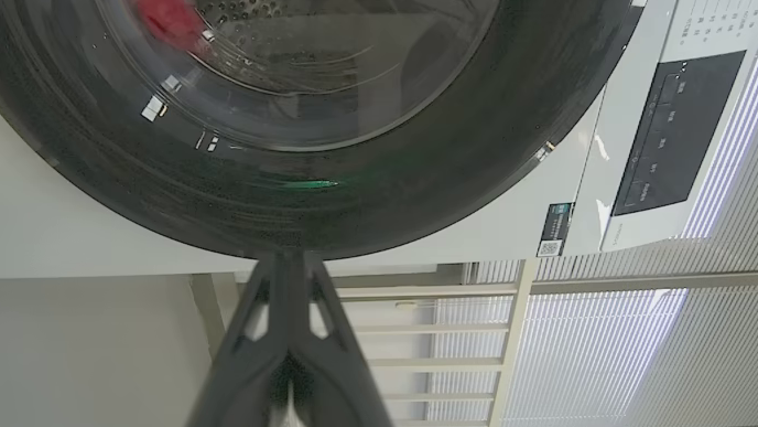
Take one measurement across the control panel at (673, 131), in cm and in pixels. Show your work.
Physical size ≈ 14.9 cm
Edge pixels: (643, 211), (702, 58)
Size in pixels = √((702 − 643)² + (211 − 58)²) = 164 px
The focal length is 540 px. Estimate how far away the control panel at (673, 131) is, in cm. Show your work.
Distance = focal length × physical size ÷ size in pixels = 540 × 14.9 ÷ 164 = 49.1 cm
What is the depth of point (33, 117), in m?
0.411
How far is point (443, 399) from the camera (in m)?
1.778
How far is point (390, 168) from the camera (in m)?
0.431
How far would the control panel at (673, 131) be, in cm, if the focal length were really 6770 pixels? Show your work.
Distance = focal length × physical size ÷ size in pixels = 6770 × 14.9 ÷ 164 = 615.1 cm
